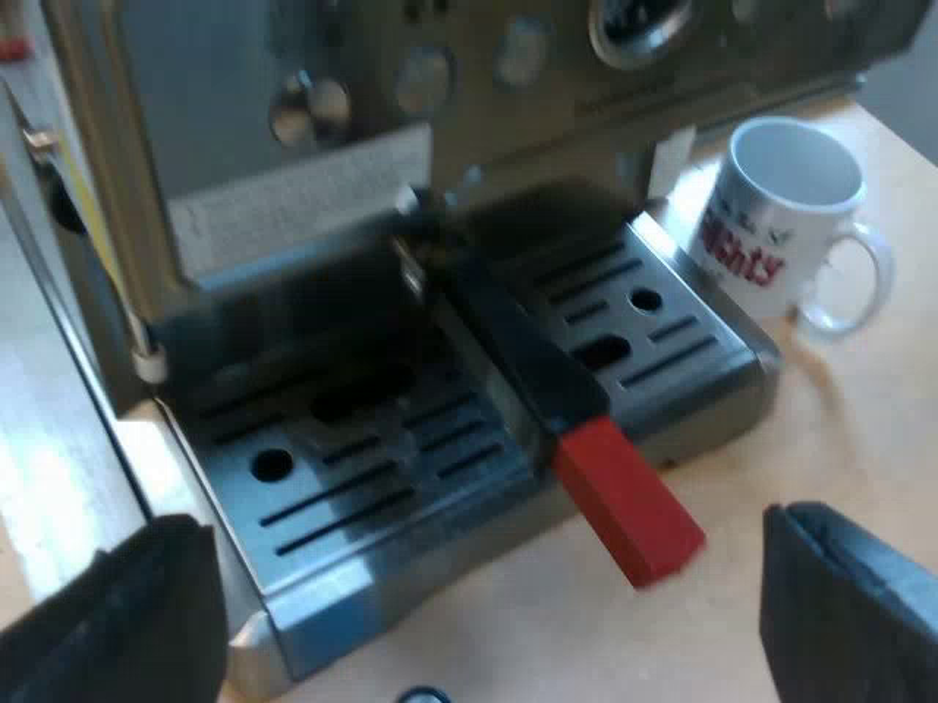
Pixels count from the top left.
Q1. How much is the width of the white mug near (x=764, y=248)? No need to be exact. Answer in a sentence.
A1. The white mug near (x=764, y=248) is approximately 11 cm in width.

